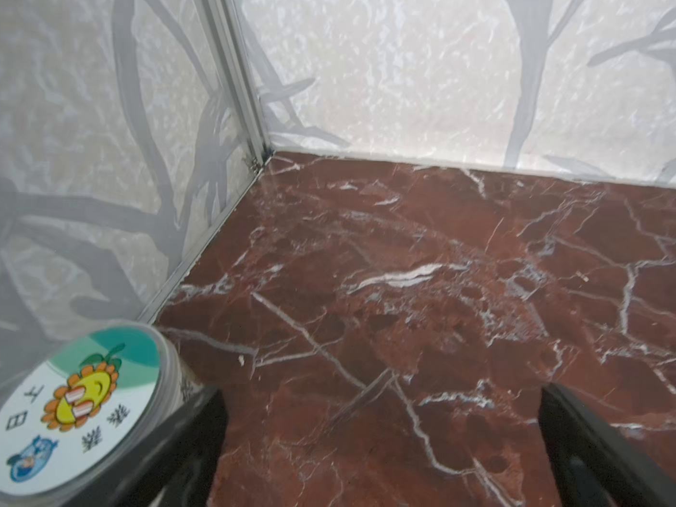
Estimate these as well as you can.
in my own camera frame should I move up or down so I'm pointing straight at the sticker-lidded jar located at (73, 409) down
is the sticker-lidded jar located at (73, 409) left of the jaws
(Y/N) Y
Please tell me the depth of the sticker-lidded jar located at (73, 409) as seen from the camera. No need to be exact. roughly 16 cm
